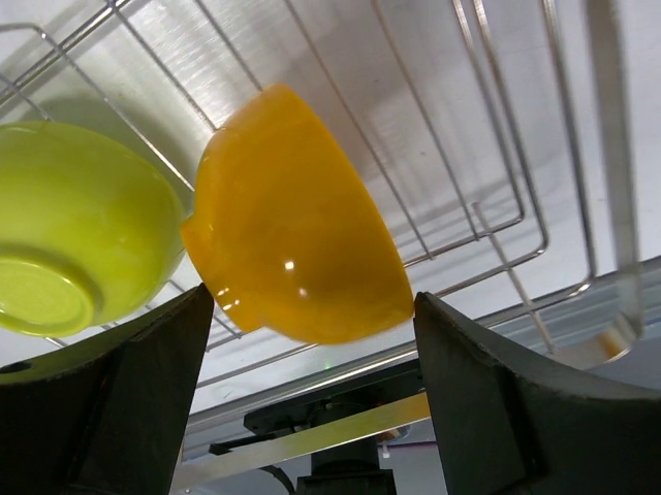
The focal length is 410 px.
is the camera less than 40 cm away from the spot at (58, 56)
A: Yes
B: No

A

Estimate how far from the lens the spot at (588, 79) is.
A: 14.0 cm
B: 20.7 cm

B

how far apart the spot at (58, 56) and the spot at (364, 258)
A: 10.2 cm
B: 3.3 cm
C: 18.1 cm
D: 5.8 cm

C

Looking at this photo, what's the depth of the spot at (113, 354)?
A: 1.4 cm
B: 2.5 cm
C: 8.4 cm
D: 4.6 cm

C

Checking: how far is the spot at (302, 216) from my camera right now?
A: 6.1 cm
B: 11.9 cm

B

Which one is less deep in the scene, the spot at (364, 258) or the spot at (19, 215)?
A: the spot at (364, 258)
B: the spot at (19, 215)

A

